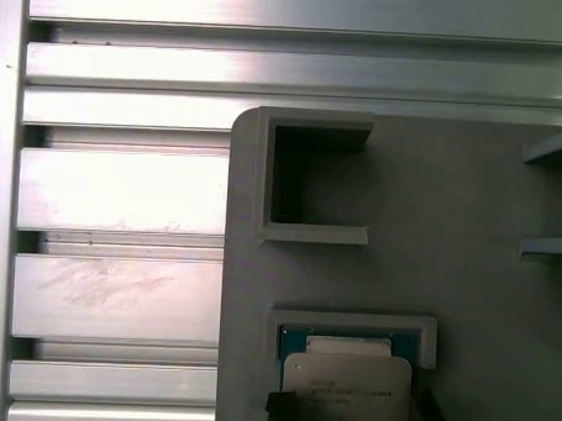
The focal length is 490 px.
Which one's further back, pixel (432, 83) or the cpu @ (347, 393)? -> Pixel (432, 83).
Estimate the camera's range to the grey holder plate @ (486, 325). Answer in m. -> 0.172 m.
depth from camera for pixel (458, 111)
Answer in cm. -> 18.4 cm.
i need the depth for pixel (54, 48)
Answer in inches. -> 7.6 in.
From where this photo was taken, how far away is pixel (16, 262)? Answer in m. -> 0.191 m.
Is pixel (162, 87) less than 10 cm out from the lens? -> No.
